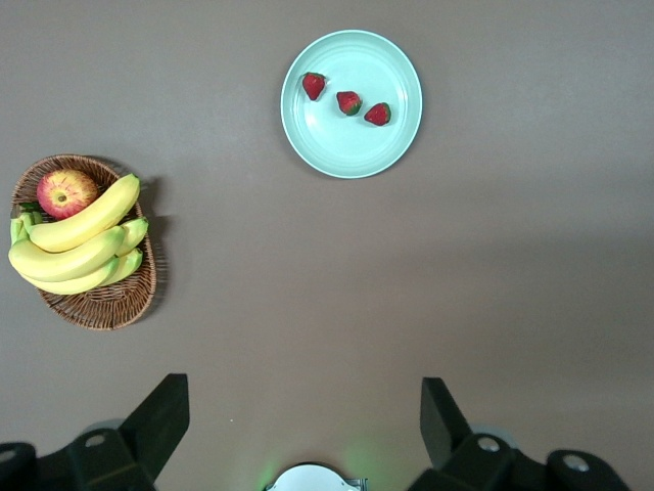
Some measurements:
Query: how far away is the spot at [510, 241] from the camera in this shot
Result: 61.7cm.
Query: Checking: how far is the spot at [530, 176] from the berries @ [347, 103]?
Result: 29.6cm.
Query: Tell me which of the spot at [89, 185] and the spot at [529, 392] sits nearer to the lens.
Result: The spot at [89, 185].
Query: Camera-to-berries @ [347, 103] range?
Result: 54.8cm.
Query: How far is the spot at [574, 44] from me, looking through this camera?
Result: 54.9cm.
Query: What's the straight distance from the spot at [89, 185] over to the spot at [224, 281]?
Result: 24.1cm.
